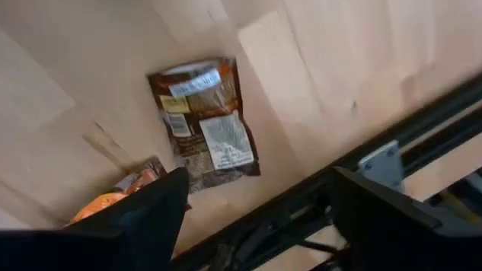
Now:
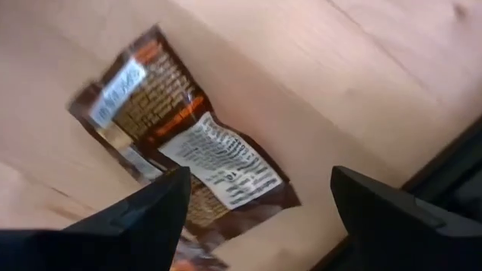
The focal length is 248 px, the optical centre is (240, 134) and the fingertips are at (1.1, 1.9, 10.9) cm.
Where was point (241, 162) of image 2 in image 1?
[237, 143]
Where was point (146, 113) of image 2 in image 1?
[209, 100]
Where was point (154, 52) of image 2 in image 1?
[226, 70]
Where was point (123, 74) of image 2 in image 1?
[209, 75]
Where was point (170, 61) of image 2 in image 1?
[233, 78]
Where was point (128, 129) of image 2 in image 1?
[191, 105]
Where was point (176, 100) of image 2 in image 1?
[226, 99]
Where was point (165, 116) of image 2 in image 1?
[217, 105]
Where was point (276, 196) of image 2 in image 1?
[247, 167]
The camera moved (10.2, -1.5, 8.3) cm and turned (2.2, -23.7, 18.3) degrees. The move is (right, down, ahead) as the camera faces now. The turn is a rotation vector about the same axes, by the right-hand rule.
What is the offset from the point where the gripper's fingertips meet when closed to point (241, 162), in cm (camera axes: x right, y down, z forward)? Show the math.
In image 1: (237, 143)
Lens distortion: small
Corrected for the turn = (237, 143) rotated by (-2.2, 23.7, -18.3) degrees = (349, 137)
Disparity in x = 349 - 241 = 108 px
Pixels from centre = 349 - 240 = 109 px
Depth = (focal length * move right - pixels from centre * move ahead) / disparity = (248 * 10.2 - 109 * 8.3) / 108 = (2529.6 - 904.7) / 108 = 1624.9 / 108 = 15.0 cm
Right of the camera = (x - centre x) * depth / focal length = (241 - 240) * 15.0 / 248 = 0.1 cm
Down from the camera = (y - centre y) * depth / focal length = (162 - 134) * 15.0 / 248 = 1.7 cm
Offset = (right, down, depth) - fingertips = (0.1, 1.7, 15.0) - (1.1, 1.9, 10.9) = (-1.0, -0.2, 4.1) cm
Between the fingers? no
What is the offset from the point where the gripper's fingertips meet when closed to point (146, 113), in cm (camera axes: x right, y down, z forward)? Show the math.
In image 1: (209, 100)
Lens distortion: small
Corrected for the turn = (209, 100) rotated by (-2.2, 23.7, -18.3) degrees = (304, 104)
Disparity in x = 304 - 146 = 158 px
Pixels from centre = 304 - 240 = 64 px
Depth = (focal length * move right - pixels from centre * move ahead) / disparity = (248 * 10.2 - 64 * 8.3) / 158 = (2529.6 - 531.2) / 158 = 1998.4 / 158 = 12.6 cm
Right of the camera = (x - centre x) * depth / focal length = (146 - 240) * 12.6 / 248 = -4.8 cm
Down from the camera = (y - centre y) * depth / focal length = (113 - 134) * 12.6 / 248 = -1.1 cm
Offset = (right, down, depth) - fingertips = (-4.8, -1.1, 12.6) - (1.1, 1.9, 10.9) = (-5.9, -3.0, 1.7) cm
Between the fingers? no
